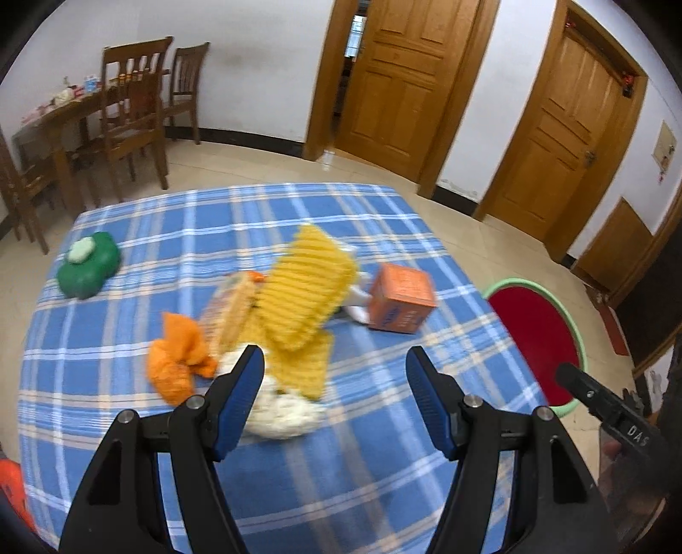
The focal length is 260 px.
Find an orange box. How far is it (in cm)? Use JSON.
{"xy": [403, 298], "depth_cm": 20.8}
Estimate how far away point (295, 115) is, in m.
1.587
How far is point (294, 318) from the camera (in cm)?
16.8
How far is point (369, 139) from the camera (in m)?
1.883
